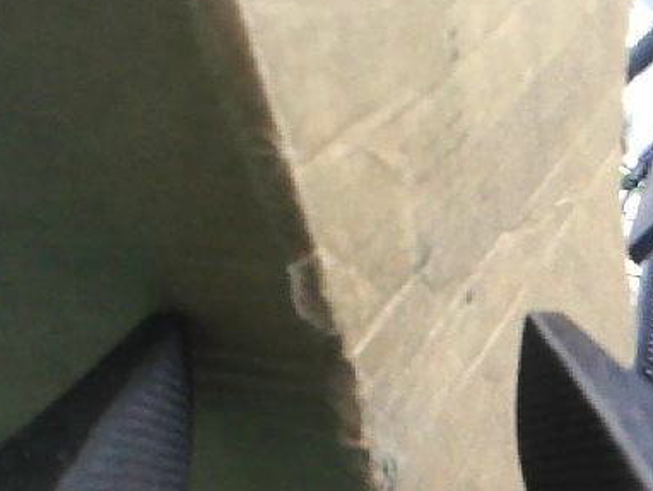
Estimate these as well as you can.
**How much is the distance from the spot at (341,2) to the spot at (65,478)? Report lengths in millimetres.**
~63 millimetres

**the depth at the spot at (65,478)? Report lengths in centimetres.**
~8 centimetres

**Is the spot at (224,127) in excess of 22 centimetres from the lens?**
no

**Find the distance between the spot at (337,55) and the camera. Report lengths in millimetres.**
~107 millimetres

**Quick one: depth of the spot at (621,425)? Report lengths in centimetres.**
~9 centimetres

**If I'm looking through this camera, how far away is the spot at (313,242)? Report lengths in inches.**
~4 inches

